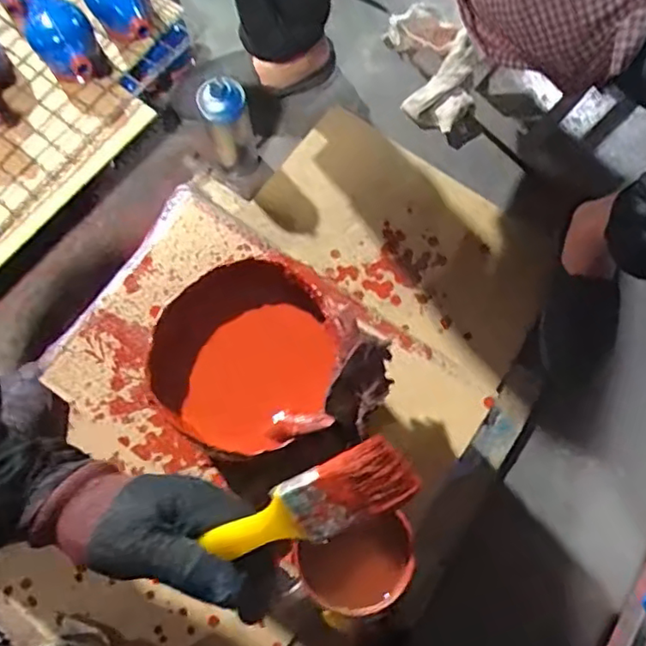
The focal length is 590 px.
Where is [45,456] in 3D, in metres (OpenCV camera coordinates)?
(-0.162, 0.078, 0.345)

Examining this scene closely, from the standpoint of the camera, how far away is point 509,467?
788mm

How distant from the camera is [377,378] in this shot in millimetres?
447

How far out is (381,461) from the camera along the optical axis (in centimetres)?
26.7

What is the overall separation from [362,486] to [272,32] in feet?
2.223

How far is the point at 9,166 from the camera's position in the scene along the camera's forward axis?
0.815m

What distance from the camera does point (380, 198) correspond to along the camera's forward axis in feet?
3.016

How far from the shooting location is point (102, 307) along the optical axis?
62.1cm

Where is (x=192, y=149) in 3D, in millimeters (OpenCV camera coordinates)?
(-201, -267, 913)

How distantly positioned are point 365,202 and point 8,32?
0.580 m

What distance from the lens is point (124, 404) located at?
0.588 metres

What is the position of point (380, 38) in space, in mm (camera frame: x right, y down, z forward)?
(94, -468, 975)

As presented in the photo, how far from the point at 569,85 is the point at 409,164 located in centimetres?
25.9

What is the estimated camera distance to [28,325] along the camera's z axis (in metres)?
0.875

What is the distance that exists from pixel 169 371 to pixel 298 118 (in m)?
0.648

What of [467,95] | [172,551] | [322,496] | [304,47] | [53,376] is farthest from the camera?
[467,95]

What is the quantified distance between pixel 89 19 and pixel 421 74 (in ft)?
1.741

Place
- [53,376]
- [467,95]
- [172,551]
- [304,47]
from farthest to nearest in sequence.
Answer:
[467,95] → [304,47] → [53,376] → [172,551]

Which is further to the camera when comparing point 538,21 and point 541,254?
point 541,254

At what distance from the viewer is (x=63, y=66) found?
80.8 centimetres

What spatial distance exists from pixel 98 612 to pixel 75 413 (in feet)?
1.026

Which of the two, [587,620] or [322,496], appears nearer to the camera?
[322,496]
